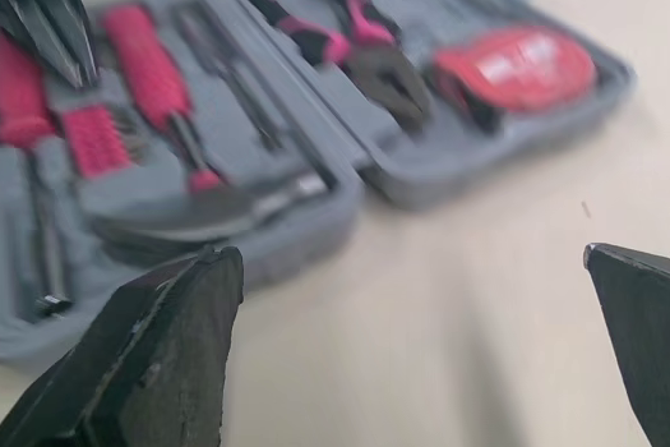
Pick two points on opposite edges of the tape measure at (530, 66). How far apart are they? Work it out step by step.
Physical span ~ 6.3 cm
Endpoints: (444, 97), (585, 48)
Apparent span = sqrt((585 - 444)**2 + (97 - 48)**2) = 149 px
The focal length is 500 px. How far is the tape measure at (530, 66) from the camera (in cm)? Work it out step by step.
Depth = focal length * physical span / apparent span = 500 * 6.3 / 149 = 21.1 cm
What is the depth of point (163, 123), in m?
0.202
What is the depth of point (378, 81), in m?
0.214
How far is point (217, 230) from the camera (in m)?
0.159
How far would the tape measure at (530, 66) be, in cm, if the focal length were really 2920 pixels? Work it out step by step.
Depth = focal length * physical span / apparent span = 2920 * 6.3 / 149 = 123.5 cm
